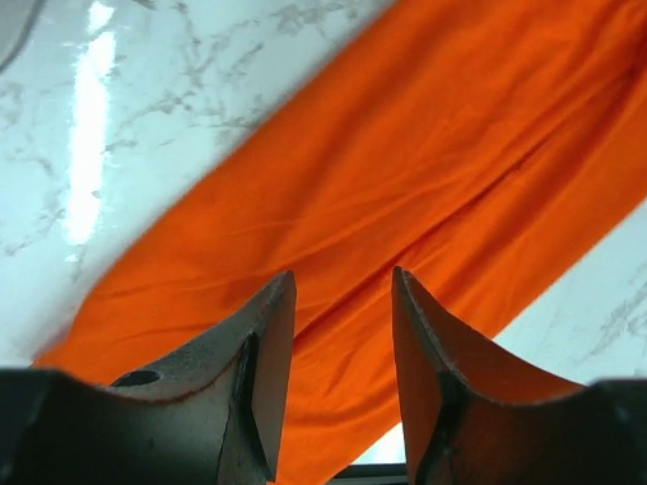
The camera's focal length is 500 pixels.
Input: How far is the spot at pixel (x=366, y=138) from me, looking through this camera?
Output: 26.0 centimeters.
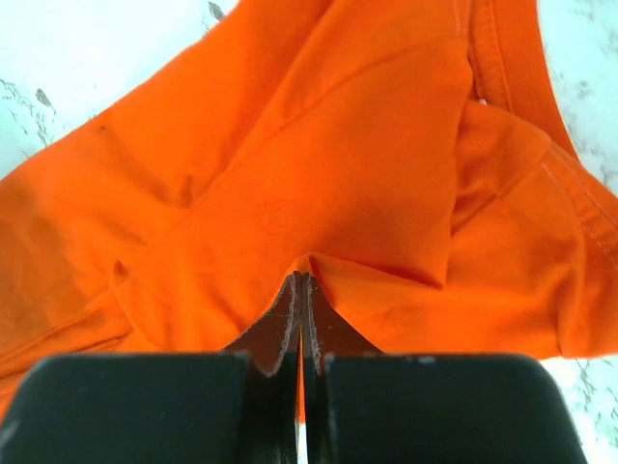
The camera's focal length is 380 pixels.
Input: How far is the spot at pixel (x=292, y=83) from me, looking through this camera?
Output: 16.6 centimeters.
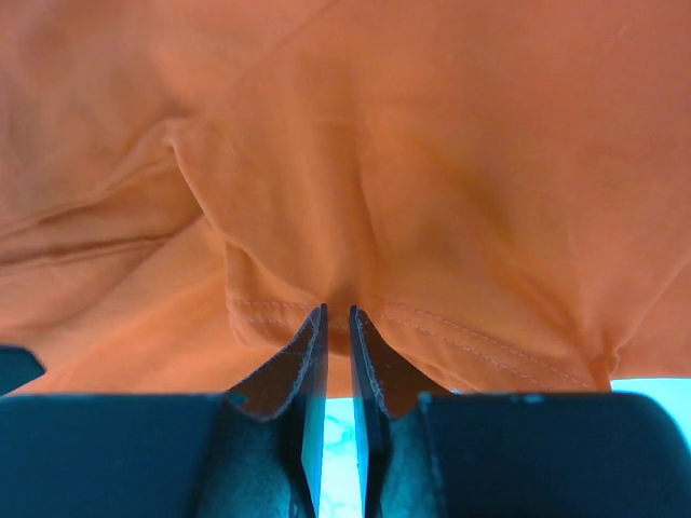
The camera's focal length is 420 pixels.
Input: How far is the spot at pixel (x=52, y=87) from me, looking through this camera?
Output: 18.0 centimeters.
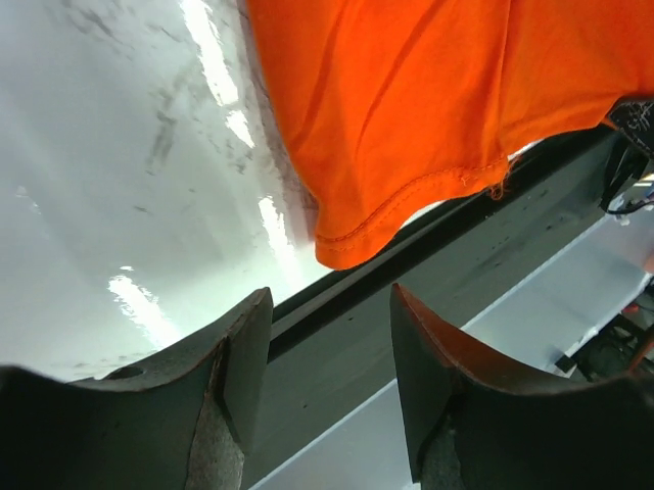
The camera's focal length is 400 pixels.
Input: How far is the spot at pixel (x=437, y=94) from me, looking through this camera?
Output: 16.2 centimeters.
